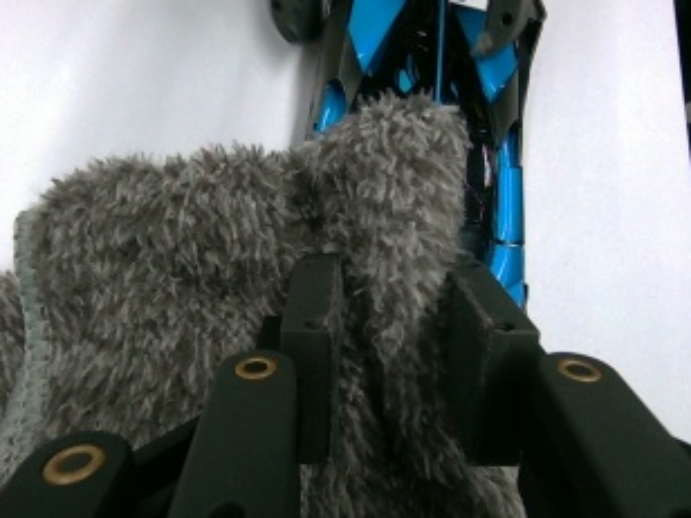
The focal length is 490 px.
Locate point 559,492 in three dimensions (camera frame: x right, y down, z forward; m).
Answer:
(0.027, 0.029, 0.061)

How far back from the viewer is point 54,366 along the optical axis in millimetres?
97

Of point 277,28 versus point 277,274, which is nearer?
point 277,274

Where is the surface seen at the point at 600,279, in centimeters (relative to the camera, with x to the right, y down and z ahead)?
(8.6, 0.7, 16.4)

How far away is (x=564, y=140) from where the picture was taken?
179 mm

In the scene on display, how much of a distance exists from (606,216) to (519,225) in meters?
0.06

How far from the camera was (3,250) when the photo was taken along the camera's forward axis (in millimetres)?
136

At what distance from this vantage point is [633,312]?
0.16 m

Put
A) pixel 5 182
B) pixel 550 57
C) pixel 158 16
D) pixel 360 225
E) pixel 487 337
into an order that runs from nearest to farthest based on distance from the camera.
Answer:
pixel 487 337 → pixel 360 225 → pixel 5 182 → pixel 158 16 → pixel 550 57

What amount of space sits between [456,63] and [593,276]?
0.08 metres

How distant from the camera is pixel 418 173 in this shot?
0.09m

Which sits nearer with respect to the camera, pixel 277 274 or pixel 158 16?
pixel 277 274

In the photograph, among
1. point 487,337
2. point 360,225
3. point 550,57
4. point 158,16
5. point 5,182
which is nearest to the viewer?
point 487,337

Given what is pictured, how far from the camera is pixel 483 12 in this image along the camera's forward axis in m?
0.15

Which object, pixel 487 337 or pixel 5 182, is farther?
pixel 5 182

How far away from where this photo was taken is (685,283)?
0.17 m

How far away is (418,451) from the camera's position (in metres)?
0.09

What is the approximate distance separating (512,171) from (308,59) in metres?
0.08

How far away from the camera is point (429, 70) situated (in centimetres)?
14.8

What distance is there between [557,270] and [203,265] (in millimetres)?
119

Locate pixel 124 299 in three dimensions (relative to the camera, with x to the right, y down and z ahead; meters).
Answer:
(-0.044, 0.008, 0.096)

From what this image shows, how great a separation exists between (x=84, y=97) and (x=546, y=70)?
0.17 metres
